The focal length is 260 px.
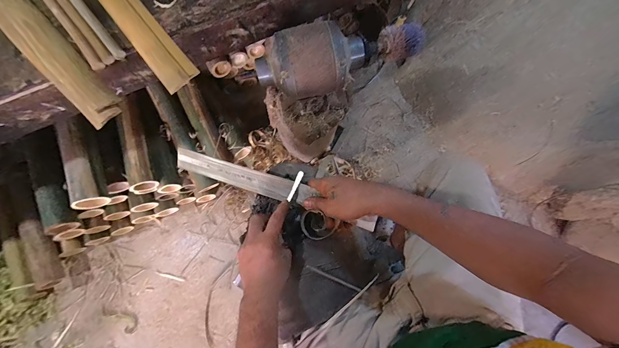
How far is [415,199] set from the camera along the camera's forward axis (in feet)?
1.132

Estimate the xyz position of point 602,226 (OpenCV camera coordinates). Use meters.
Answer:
(0.950, 0.171, 0.856)

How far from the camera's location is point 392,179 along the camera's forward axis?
98.9 cm

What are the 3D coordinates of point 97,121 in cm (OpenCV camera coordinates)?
(-36.2, -9.0, 45.2)

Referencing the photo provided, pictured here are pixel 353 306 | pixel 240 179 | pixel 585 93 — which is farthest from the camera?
pixel 585 93

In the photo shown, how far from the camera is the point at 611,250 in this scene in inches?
34.22

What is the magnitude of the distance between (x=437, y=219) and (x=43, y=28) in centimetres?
77.0

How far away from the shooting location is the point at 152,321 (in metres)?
0.872

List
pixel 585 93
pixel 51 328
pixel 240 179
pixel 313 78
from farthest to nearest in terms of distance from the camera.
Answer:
pixel 585 93, pixel 51 328, pixel 313 78, pixel 240 179

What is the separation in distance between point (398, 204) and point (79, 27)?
0.661 m

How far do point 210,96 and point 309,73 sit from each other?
60.2 cm

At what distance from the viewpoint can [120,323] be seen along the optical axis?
2.839 feet

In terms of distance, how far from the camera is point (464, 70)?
958 millimetres

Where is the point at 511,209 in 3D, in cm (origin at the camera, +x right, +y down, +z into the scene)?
(75.8, 13.1, 99.0)

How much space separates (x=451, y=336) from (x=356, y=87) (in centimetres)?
93.5

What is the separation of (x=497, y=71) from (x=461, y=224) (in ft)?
2.896

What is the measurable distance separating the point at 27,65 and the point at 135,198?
440 millimetres

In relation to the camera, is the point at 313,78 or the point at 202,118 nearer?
the point at 313,78

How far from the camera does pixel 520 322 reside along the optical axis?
0.424 meters

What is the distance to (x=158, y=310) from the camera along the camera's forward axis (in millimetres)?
880

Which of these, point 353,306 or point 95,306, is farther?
point 95,306

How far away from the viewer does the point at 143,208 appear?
0.874 metres

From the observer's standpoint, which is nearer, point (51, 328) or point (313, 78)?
point (313, 78)
